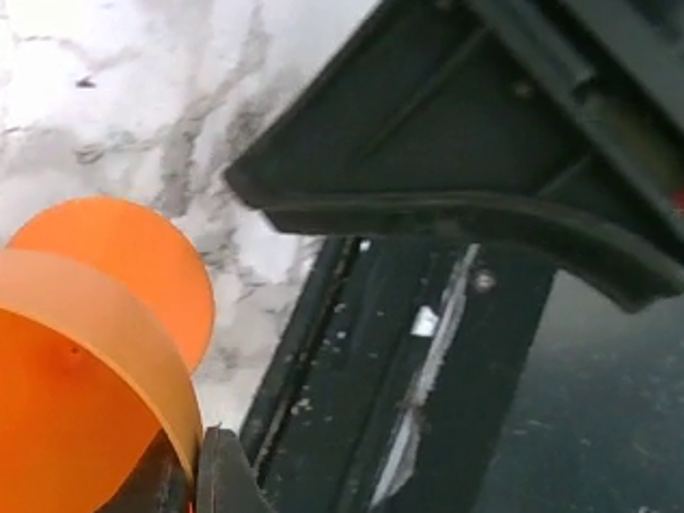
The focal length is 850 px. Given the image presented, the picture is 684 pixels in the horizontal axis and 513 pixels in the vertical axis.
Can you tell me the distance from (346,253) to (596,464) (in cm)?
20.9

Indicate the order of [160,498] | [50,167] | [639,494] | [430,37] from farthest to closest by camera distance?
1. [639,494]
2. [50,167]
3. [430,37]
4. [160,498]

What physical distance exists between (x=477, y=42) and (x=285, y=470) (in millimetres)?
266

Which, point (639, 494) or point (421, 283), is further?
point (639, 494)

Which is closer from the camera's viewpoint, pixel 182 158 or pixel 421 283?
pixel 182 158

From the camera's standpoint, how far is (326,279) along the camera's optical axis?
1.437 ft

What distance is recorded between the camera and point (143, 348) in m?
0.142

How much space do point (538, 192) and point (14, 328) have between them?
12.7 cm

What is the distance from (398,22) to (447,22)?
0.040 ft

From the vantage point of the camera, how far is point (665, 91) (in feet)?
0.666

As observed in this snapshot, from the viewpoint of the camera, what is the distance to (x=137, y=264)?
0.885 ft

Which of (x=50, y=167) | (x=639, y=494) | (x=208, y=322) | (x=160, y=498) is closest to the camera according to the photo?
(x=160, y=498)

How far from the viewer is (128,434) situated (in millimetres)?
180

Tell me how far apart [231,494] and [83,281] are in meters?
0.063

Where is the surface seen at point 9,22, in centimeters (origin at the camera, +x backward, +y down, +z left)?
(-36.8, -10.3, 14.7)

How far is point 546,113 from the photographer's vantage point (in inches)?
8.48

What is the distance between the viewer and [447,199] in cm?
21.9

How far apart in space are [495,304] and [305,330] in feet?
0.386

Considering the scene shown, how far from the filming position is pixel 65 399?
186 mm

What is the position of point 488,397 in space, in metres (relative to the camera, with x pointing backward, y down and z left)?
(-0.480, 0.080, -0.081)

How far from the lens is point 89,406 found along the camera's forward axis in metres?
0.187

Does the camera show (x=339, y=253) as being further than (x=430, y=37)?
Yes

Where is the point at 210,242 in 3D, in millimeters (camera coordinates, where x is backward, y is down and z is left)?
(-408, -6, 64)
